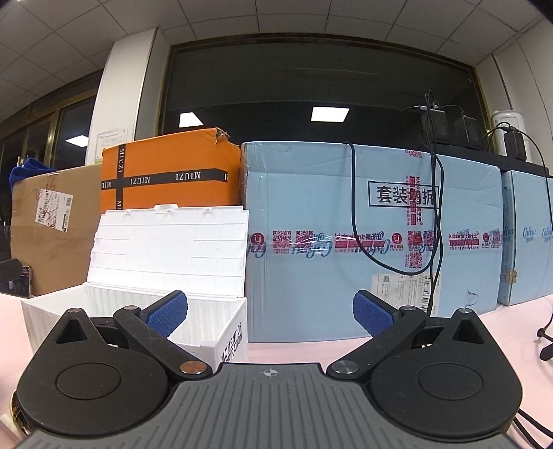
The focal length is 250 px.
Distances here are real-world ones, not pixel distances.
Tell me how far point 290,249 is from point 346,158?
0.487 ft

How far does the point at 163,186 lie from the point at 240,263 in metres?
0.153

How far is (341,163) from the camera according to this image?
0.338m

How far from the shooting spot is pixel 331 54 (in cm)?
209.0

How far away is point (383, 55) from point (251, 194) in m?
2.649

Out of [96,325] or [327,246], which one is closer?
[96,325]

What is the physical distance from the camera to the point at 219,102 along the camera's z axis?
8.961 ft

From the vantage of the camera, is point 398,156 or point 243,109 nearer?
point 398,156

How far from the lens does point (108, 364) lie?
5.0 cm

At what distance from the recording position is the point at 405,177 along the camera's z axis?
0.337 m

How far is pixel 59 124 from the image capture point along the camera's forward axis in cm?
218.6

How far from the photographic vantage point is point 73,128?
2.233m

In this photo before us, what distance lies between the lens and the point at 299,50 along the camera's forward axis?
2070 millimetres

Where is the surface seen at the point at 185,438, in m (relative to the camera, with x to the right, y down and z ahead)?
(-0.015, 0.037, 0.033)

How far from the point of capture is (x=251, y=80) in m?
2.526

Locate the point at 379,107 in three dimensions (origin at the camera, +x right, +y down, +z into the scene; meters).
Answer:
(1.467, -1.633, 2.903)

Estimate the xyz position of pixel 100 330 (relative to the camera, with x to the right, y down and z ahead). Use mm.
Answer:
(-61, 36, 75)

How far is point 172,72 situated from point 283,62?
112.8 cm

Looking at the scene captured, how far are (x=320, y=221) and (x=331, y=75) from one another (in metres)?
2.688

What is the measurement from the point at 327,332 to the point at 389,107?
11.244 feet

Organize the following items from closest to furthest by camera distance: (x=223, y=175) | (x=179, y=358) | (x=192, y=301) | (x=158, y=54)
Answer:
(x=179, y=358), (x=192, y=301), (x=223, y=175), (x=158, y=54)

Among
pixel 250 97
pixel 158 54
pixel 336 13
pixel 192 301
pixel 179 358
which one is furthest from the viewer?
pixel 250 97

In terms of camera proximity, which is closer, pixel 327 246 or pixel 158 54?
pixel 327 246
